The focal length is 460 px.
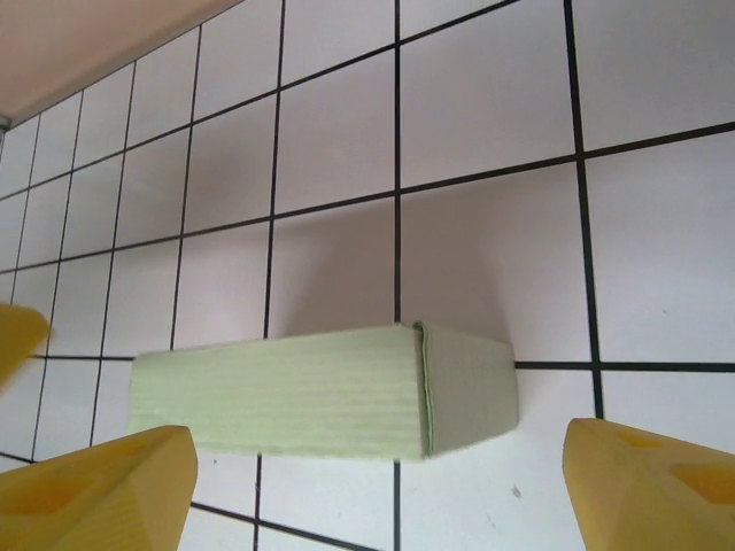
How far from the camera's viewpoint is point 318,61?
32.2cm

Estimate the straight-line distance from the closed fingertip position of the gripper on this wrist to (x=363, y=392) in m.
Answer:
0.051

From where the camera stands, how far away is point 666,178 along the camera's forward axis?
0.199 meters

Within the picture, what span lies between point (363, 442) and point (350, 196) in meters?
0.180

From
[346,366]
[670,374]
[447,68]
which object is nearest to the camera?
[346,366]

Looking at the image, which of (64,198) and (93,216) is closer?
(93,216)

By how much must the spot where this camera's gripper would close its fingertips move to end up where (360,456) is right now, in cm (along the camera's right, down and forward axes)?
(-0.4, 2.0, 4.8)

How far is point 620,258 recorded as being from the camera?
0.203 m

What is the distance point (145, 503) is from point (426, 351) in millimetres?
87

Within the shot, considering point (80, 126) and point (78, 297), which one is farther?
point (80, 126)

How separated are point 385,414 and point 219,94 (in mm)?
333

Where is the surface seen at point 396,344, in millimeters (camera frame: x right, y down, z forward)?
(9, 20, 141)

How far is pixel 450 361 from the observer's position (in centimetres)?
15.5

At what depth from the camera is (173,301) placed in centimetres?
36.4

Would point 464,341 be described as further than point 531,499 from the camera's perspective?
No

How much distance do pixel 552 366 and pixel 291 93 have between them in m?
0.257

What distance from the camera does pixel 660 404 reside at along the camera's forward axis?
187mm

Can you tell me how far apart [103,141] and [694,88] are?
499mm

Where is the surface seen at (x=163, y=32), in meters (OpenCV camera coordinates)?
(-0.201, -0.244, 0.443)

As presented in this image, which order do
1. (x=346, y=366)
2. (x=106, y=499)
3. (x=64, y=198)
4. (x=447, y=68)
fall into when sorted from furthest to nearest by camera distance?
(x=64, y=198) > (x=447, y=68) > (x=346, y=366) > (x=106, y=499)

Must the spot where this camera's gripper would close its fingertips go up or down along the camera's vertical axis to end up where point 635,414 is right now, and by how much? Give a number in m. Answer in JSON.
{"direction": "down", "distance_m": 0.023}

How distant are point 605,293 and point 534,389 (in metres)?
0.055

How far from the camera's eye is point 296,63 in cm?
33.4

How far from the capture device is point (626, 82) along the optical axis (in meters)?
0.214

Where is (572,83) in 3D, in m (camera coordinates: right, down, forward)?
(0.103, -0.099, 0.227)

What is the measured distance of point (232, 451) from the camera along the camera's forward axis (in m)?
0.170

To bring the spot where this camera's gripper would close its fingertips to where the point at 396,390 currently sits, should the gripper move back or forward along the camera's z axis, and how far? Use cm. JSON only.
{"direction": "forward", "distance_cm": 4.5}
